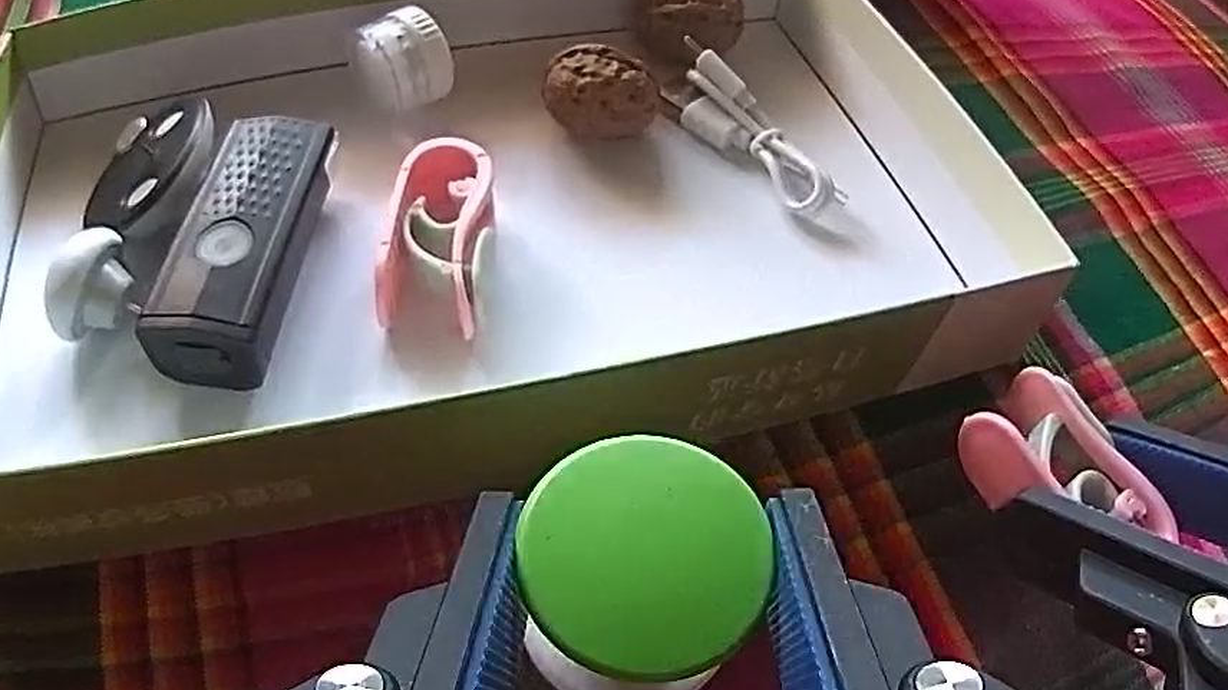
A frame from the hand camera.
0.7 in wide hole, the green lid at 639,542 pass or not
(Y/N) N.
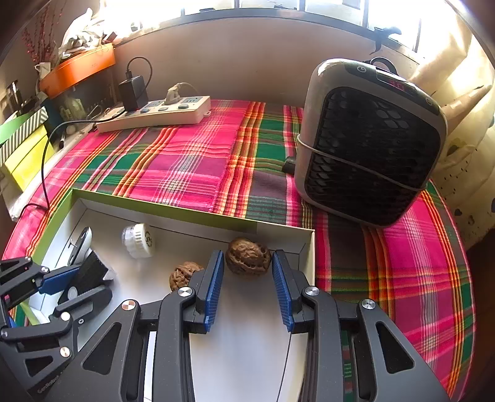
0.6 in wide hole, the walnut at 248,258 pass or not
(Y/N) N.
